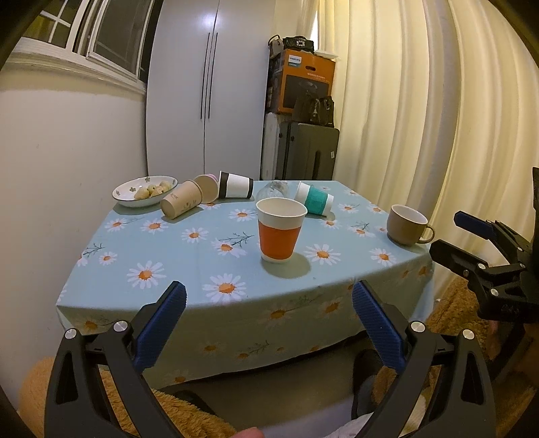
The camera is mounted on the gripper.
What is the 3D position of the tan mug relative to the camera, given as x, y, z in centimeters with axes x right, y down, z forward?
29.7, 0.0, 38.2
